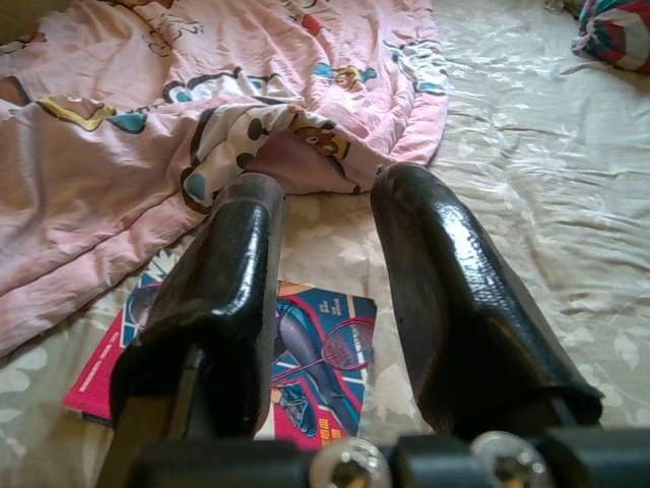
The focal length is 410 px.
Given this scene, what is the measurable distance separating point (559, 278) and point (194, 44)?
0.581m

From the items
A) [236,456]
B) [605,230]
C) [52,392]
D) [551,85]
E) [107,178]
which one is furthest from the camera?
[551,85]

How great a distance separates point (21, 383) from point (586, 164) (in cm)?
66.9

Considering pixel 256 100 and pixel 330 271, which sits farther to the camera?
pixel 256 100

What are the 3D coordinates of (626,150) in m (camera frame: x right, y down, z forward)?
(0.446, -0.129, 0.594)

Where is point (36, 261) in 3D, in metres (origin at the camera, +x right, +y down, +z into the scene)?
(-0.231, 0.018, 0.329)

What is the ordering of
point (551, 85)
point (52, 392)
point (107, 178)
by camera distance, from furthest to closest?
point (551, 85)
point (107, 178)
point (52, 392)

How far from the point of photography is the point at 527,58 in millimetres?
786

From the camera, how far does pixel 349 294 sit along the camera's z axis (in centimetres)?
36.7

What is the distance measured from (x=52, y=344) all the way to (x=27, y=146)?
17.4cm

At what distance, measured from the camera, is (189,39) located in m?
0.616

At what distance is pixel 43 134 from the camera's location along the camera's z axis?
0.356 m

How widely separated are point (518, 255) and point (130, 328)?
1.226 ft

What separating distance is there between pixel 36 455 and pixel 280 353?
0.167 m

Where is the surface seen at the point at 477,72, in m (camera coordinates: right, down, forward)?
(0.277, -0.295, 0.721)

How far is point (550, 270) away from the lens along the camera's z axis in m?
0.417

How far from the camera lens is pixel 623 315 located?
385 millimetres

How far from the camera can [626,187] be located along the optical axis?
1.746 feet

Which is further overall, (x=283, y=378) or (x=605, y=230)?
(x=605, y=230)

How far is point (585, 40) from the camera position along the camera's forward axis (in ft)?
2.622

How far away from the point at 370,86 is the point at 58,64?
422mm

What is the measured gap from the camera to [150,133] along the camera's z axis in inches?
15.11

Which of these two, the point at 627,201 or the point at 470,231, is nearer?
the point at 470,231
